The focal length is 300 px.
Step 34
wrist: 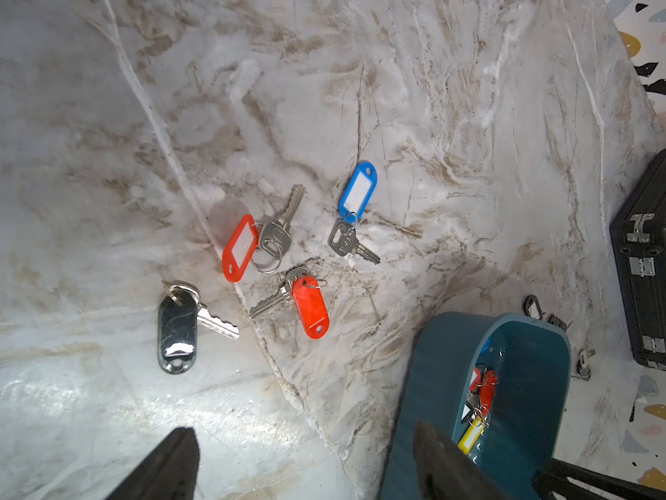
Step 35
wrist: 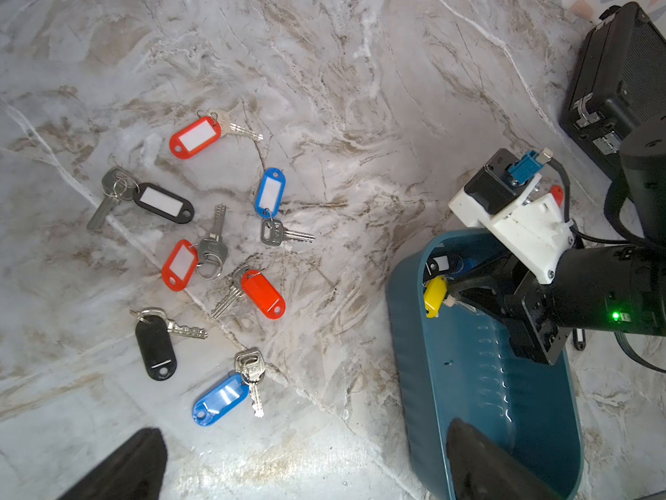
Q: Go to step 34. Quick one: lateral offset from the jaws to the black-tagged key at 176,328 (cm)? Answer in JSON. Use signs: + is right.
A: {"right_cm": -7.9}
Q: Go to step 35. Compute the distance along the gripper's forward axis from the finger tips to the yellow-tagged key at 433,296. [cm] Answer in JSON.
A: {"estimate_cm": 19.9}
